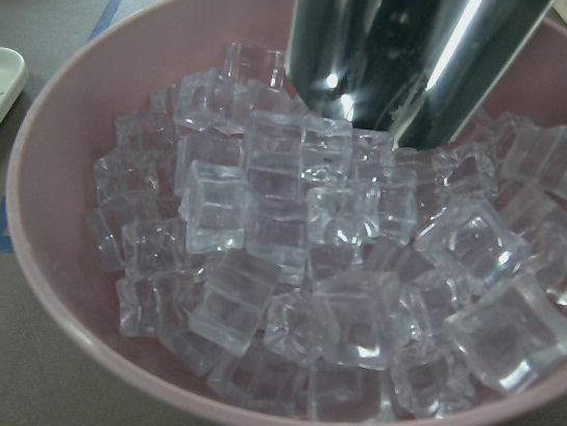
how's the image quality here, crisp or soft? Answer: a bit soft and grainy
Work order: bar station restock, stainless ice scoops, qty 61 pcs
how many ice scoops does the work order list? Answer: The work order lists 61 pcs of stainless ice scoops.
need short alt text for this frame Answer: Clear ice cubes in a pink bowl
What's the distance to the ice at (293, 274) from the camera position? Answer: 0.159 m.
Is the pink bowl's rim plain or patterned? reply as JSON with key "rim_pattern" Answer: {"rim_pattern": "plain"}
